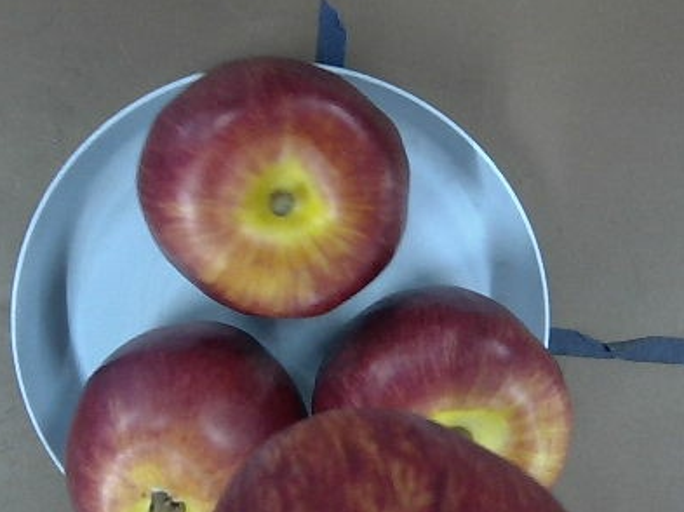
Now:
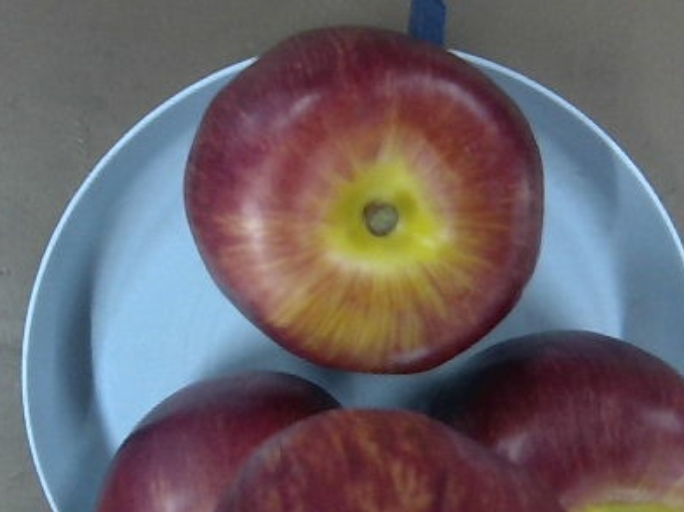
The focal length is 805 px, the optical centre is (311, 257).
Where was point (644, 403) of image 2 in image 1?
[475, 335]
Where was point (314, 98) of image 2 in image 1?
[230, 116]
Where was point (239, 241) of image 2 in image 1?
[177, 221]
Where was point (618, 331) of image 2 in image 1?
[487, 286]
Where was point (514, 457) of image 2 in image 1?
[379, 377]
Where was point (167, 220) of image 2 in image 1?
[127, 203]
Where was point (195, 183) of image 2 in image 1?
[144, 178]
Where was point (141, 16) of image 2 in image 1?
[103, 40]
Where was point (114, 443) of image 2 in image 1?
[84, 378]
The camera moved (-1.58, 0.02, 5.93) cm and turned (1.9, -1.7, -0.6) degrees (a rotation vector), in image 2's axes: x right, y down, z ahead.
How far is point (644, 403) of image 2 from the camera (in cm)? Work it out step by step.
In image 1: (475, 335)
Lens distortion: small
With the camera's turn undone = (475, 335) rotated by (-1.9, 1.7, 0.6) degrees = (500, 365)
Parallax in x = 500 - 644 = -144 px
Pixels from centre = 500 - 311 = 189 px
Depth = (focal length * move right - pixels from centre * move ahead) / parallax = (805 * (-1.58) - 189 * 5.93) / (-144) = (-1271.9 - 1120.77) / (-144) = -2392.67 / (-144) = 16.6 cm
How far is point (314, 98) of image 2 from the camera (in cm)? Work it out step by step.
In image 1: (230, 116)
Lens distortion: small
With the camera's turn undone = (230, 116) rotated by (-1.9, 1.7, 0.6) degrees = (256, 143)
Parallax in x = 256 - 314 = -58 px
Pixels from centre = 256 - 311 = -55 px
Depth = (focal length * move right - pixels from centre * move ahead) / parallax = (805 * (-1.58) - (-55) * 5.93) / (-58) = (-1271.9 - (-326.15)) / (-58) = -945.75 / (-58) = 16.3 cm
